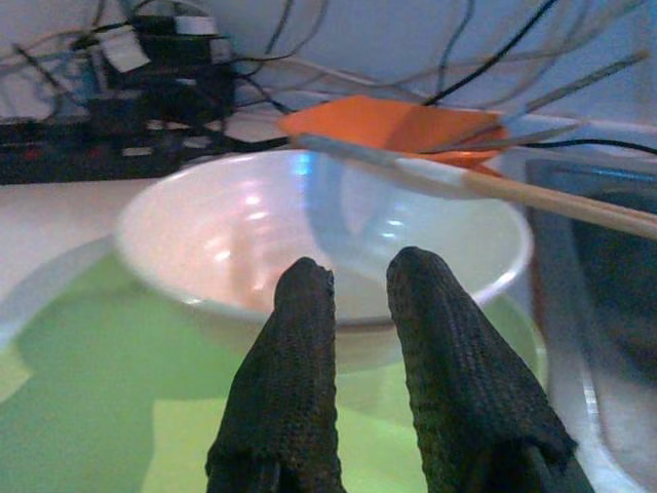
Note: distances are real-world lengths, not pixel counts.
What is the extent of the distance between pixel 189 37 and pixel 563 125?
0.49 meters

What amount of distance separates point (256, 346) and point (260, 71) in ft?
2.00

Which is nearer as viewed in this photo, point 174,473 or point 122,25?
point 174,473

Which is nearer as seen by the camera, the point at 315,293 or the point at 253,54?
the point at 315,293

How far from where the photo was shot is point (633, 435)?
0.560 feet

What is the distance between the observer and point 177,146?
425mm

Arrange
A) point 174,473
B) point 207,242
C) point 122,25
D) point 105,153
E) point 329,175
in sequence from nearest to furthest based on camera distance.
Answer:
point 174,473 < point 207,242 < point 329,175 < point 105,153 < point 122,25

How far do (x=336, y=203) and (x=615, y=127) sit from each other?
428 millimetres

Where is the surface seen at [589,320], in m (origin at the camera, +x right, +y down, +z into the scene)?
(0.147, 0.041, 0.235)

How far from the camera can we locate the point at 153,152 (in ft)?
1.33

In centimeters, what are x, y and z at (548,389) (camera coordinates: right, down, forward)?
(9.8, 6.4, 18.7)

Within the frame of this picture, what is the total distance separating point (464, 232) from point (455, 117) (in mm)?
255

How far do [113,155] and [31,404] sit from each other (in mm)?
290

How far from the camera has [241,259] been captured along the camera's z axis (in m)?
0.21

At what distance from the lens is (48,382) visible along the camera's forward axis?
0.18 metres

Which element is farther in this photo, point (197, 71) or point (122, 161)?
point (197, 71)

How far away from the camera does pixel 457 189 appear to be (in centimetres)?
20.7

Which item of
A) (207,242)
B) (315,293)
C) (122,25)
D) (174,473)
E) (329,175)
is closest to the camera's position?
(315,293)

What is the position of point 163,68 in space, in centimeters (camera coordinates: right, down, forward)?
(-22.2, -23.8, 53.8)

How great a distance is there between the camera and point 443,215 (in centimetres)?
21.2

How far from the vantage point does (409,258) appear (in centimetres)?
9.4

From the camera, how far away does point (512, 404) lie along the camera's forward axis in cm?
5.8

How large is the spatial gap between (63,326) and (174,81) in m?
0.43
